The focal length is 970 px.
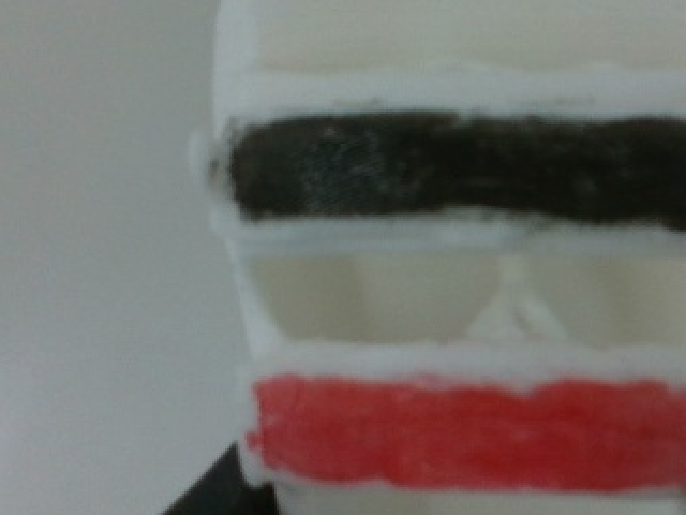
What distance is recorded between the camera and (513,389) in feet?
0.254

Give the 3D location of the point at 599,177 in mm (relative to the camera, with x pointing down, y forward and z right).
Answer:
(-6, 75, 20)

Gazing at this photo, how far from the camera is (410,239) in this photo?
78mm

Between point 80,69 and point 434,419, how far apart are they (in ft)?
0.476

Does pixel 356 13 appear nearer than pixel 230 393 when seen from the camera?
Yes

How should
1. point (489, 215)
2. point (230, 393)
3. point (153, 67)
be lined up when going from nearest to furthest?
point (489, 215) → point (153, 67) → point (230, 393)

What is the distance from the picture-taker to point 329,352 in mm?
83

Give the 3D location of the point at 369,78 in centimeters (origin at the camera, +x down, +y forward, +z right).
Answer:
(-1.4, 7.8, 0.2)

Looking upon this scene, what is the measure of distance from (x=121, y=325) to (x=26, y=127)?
4.7cm

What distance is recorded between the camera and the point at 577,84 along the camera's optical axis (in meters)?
0.076

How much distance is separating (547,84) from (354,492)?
0.038 meters

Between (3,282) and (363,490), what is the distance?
15.7cm

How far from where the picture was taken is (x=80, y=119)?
0.205 meters

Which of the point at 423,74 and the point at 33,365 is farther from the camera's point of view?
the point at 33,365

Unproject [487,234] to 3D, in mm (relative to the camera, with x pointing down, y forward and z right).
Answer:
(-2, 77, 12)

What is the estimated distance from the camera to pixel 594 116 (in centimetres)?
7.5

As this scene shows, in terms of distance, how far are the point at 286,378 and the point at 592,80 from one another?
35 mm

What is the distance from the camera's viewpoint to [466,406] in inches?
3.08

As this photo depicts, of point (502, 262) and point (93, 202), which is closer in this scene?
point (502, 262)

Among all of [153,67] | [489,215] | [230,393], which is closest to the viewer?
[489,215]

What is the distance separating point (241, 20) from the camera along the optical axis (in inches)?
3.46

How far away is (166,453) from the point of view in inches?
9.28
